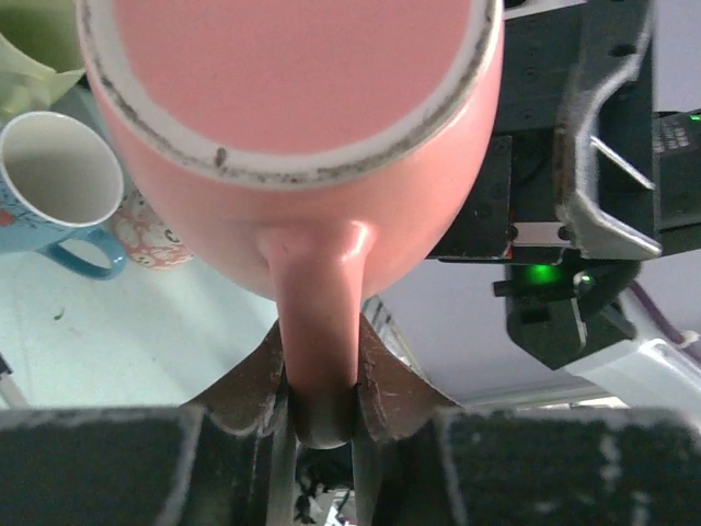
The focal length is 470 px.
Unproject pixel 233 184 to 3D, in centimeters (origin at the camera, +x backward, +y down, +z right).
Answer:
(-6.3, -1.1, -1.6)

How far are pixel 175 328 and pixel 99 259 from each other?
3.87 inches

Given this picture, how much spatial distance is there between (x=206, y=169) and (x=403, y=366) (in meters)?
0.06

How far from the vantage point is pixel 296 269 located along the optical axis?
7.2 cm

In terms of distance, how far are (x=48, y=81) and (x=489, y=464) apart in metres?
0.42

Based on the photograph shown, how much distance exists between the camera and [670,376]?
1.046 feet

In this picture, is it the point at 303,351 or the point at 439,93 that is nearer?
the point at 439,93

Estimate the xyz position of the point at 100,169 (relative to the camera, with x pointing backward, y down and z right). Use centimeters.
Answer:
(-34.2, -7.0, -18.6)

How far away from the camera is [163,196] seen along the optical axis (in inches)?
2.87

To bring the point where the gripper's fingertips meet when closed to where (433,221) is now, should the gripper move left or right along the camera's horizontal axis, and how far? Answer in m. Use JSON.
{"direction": "right", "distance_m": 0.021}

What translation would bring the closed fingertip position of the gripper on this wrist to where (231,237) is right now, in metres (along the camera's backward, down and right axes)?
(0.075, -0.022, -0.012)

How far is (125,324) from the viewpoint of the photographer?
1.378 ft

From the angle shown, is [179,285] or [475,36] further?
[179,285]

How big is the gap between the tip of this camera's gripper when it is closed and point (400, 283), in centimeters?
64.5

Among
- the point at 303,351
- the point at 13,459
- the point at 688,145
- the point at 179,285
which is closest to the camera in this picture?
the point at 13,459

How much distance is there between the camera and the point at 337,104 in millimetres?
64

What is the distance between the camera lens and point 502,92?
190mm

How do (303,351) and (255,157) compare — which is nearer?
(255,157)

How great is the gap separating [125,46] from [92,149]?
32.2cm

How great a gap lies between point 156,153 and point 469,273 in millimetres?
706

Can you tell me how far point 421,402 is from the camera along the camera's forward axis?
0.251 feet

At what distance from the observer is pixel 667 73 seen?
517 millimetres

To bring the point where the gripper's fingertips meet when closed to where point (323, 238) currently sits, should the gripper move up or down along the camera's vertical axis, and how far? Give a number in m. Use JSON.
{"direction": "up", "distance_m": 0.022}

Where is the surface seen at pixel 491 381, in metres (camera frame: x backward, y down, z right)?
(-0.845, 0.212, 0.250)

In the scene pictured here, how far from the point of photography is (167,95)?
0.06 m

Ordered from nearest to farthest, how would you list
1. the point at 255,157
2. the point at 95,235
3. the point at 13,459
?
1. the point at 13,459
2. the point at 255,157
3. the point at 95,235

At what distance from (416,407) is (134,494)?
5.2 centimetres
